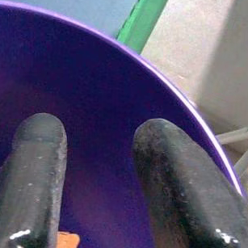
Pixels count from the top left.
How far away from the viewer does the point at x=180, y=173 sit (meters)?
0.07 m
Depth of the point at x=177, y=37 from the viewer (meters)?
1.03 m
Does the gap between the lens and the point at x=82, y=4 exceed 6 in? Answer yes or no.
yes
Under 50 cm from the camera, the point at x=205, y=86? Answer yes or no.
no
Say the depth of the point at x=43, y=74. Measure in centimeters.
28 cm
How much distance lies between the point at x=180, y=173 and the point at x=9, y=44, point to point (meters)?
0.22 m
